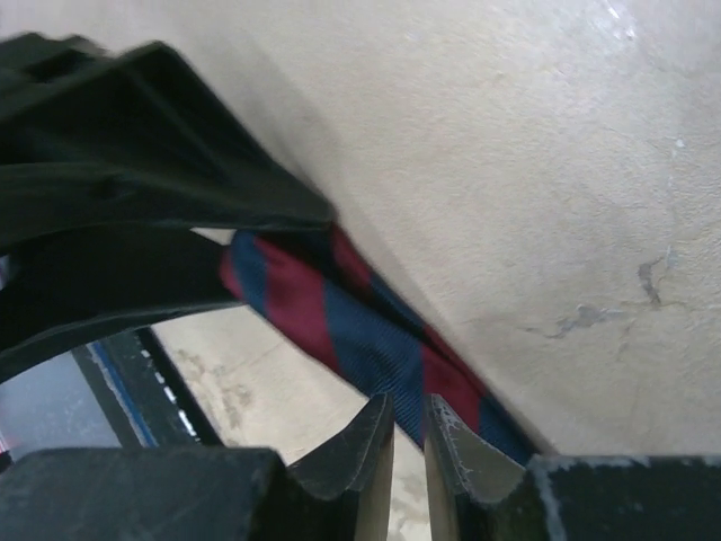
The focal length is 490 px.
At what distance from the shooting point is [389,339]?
17.0 centimetres

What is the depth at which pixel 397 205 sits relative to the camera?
0.17 metres

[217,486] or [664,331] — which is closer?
[217,486]

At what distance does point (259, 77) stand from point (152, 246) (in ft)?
0.27

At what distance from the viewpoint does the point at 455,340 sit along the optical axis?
170 millimetres

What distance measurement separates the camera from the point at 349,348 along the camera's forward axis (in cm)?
17.2

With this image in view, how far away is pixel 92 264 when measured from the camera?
0.18 meters

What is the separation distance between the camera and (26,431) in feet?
2.04

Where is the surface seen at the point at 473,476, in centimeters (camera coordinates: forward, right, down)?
(7.7, 1.8, 3.3)

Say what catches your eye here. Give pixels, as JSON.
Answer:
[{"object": "tie", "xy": [377, 339]}]

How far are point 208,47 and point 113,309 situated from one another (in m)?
0.13

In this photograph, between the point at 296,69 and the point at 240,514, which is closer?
the point at 240,514

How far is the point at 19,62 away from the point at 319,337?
0.379 ft

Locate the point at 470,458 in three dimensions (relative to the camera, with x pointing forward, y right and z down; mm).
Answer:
(86, 20, 34)

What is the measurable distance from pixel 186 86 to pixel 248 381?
0.520 ft

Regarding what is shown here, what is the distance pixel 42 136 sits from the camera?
0.414 ft

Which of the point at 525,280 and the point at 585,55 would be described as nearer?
the point at 585,55

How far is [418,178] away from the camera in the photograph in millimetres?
165
